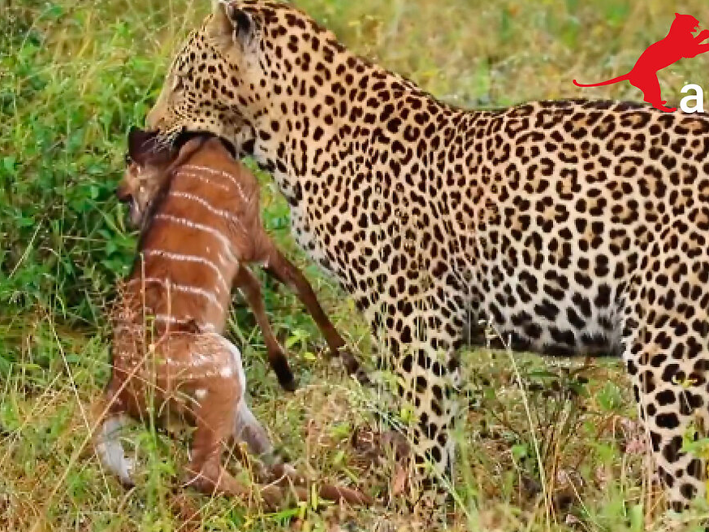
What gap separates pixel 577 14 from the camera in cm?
2246

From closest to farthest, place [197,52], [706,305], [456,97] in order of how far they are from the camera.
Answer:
[706,305], [197,52], [456,97]

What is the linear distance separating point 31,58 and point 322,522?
17.2 ft

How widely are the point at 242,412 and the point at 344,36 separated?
7.54 m

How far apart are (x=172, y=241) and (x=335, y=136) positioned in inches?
24.2

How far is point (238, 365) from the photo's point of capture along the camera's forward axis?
12.1m

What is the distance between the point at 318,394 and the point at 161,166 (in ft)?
3.68

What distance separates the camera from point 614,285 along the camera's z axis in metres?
11.5

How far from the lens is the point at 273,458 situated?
41.1 feet

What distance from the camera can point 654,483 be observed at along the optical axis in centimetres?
1141

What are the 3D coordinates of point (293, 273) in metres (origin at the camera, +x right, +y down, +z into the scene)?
(-0.20, 0.02, 13.16)

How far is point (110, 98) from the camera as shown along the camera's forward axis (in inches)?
618

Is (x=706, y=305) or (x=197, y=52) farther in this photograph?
(x=197, y=52)

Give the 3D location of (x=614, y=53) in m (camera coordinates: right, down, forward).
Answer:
(1.41, -1.15, 21.86)

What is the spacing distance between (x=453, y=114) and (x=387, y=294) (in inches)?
25.7

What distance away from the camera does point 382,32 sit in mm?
20268

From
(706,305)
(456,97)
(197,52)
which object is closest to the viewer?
(706,305)

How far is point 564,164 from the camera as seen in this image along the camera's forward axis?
11.8 metres

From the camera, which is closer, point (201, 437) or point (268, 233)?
point (201, 437)

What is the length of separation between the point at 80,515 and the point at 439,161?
5.29 feet

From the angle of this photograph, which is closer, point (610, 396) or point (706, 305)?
point (706, 305)

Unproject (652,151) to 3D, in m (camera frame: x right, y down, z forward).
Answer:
(0.85, -0.33, 11.52)

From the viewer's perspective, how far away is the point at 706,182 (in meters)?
11.3
